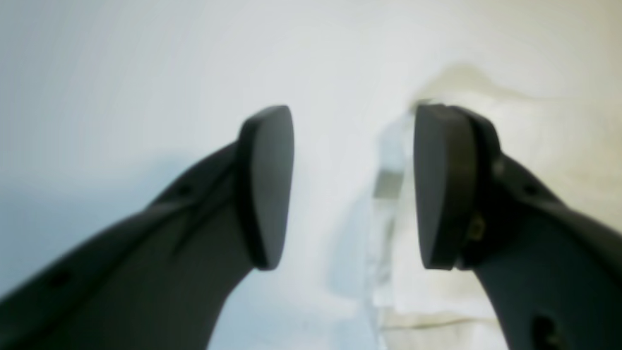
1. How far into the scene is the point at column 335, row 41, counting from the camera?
About 21.6 centimeters.
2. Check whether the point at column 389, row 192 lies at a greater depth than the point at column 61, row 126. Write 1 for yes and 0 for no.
0
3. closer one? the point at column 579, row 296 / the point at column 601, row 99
The point at column 579, row 296.
